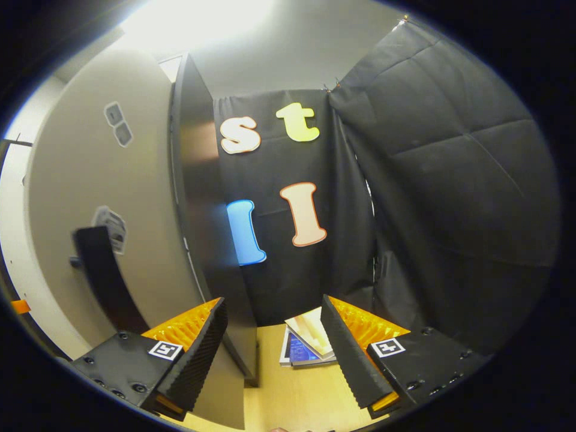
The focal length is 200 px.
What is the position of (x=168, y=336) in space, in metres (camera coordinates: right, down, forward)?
(-0.066, 0.077, 0.071)

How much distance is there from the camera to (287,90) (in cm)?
87.3

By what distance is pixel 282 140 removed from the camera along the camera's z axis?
83.0cm

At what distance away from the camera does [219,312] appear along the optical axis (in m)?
0.118

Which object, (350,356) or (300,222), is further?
(300,222)

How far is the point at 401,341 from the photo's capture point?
6.1cm

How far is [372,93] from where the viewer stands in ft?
1.857

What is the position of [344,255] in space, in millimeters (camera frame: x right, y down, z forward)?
(265, 206, 853)

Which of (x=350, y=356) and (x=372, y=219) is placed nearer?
(x=350, y=356)

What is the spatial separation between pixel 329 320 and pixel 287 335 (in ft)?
2.011

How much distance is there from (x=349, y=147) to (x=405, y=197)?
0.426 meters

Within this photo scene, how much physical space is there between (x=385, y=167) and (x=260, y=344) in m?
0.905

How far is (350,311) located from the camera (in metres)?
0.109

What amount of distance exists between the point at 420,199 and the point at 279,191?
55.3cm

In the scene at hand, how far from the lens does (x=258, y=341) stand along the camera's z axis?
582 mm

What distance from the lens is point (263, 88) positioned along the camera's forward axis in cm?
85.7

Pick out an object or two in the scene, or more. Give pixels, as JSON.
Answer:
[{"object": "dark cabinet panel", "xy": [200, 204]}, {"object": "wooden floor", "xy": [296, 390]}]

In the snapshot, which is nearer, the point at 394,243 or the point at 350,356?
the point at 350,356
